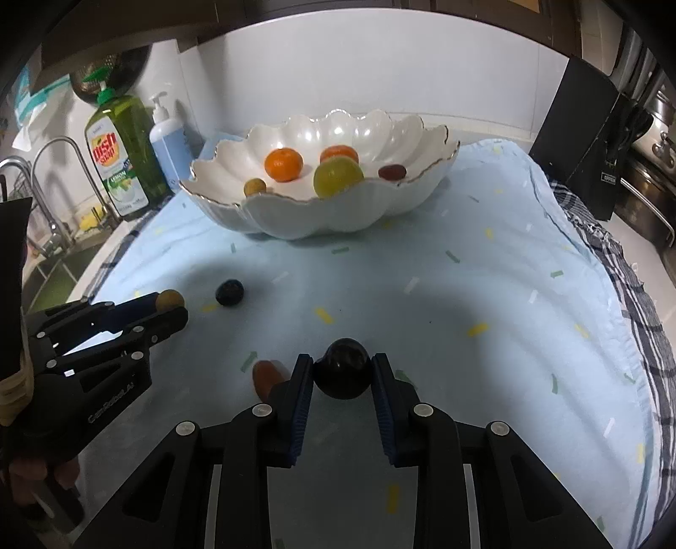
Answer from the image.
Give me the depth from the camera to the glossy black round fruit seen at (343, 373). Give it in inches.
Relative to the camera, the glossy black round fruit seen at (343, 373) sits at a depth of 4.3 inches.
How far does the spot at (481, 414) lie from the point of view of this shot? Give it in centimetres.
The camera sees the spot at (481, 414) at a depth of 11.4 centimetres.
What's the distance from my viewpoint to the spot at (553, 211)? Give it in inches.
The spot at (553, 211) is at a depth of 9.1 inches.
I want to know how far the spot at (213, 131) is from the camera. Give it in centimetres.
From where the picture was taken, the spot at (213, 131) is about 34.9 centimetres away.
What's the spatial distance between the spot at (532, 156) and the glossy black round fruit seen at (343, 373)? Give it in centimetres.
The distance of the spot at (532, 156) from the glossy black round fruit seen at (343, 373) is about 47.4 centimetres.
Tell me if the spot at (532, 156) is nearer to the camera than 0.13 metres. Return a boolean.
false
